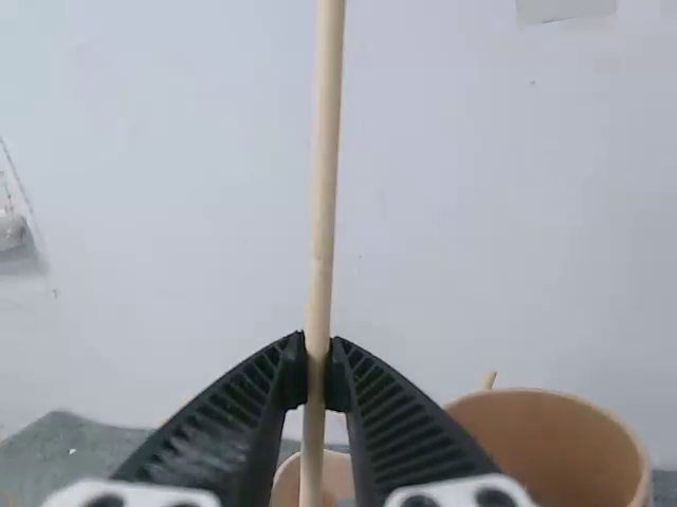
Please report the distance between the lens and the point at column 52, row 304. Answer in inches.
22.9 inches.
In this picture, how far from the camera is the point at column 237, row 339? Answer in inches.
19.8 inches.
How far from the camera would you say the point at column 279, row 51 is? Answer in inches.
14.7 inches.
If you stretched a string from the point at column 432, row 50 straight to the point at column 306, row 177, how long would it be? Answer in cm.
14.3 centimeters.
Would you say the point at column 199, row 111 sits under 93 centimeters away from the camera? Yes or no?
Yes.
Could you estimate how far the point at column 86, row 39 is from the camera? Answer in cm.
43.0 centimeters.
